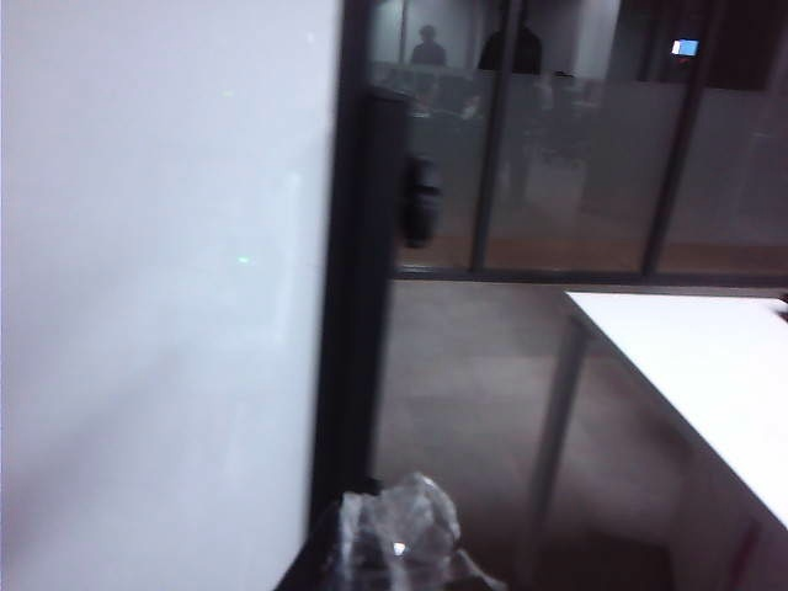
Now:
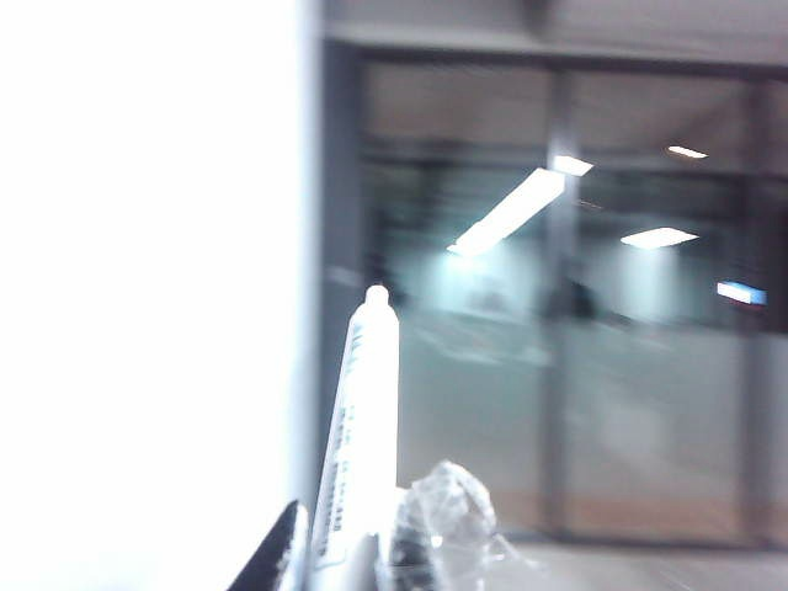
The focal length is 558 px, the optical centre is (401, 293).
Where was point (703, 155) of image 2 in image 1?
out of view
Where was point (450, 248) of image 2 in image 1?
out of view
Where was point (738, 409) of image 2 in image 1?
[662, 160]
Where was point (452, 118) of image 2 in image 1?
out of view
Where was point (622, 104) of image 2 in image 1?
out of view
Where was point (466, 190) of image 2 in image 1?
out of view
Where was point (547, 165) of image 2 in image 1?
out of view
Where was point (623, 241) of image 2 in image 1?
out of view
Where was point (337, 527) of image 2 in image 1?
moved
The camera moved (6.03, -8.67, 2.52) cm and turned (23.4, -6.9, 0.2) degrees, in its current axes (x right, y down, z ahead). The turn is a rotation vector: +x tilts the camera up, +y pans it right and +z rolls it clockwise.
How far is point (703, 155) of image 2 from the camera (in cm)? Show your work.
Same point in image 1: out of view, so can't triangulate
Depth by eye ≈ 289.0 cm
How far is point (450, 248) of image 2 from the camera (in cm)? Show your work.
Same point in image 1: out of view, so can't triangulate
Depth by eye ≈ 295.1 cm
